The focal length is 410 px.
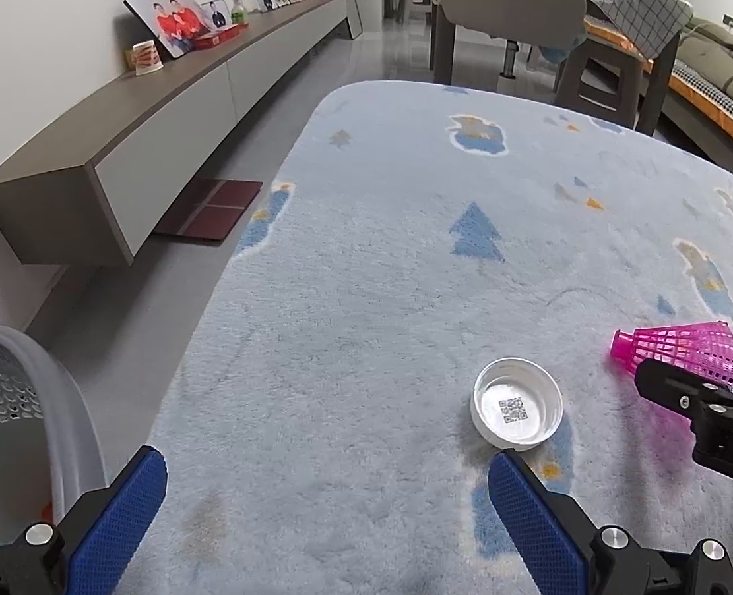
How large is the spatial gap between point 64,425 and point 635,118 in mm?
1662

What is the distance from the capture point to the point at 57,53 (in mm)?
577

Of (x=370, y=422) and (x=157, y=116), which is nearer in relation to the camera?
(x=370, y=422)

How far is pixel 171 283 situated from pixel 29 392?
2.206 ft

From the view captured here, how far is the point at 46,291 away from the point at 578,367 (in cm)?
94.9

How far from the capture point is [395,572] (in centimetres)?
11.8

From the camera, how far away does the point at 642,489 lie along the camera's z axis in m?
0.136

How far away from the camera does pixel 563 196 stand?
285 mm

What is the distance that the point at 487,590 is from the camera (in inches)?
4.43

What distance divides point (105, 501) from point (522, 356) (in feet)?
0.579

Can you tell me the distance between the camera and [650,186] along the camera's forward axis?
12.59 inches

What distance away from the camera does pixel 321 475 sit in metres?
0.142

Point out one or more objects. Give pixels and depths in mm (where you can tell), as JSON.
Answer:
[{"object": "chair", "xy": [507, 9]}, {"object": "white bottle cap", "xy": [516, 411], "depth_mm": 160}, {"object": "low grey wall shelf", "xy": [117, 161], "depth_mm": 516}, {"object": "shuttlecock", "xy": [685, 352]}]

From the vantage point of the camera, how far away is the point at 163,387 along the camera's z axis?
64.6 centimetres

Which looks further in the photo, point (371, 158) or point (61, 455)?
point (371, 158)

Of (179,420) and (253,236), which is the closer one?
(179,420)

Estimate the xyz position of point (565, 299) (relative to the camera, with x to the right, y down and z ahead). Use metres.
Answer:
(0.113, -0.001, 0.210)

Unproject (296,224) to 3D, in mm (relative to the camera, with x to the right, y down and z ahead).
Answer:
(-42, -45, 244)
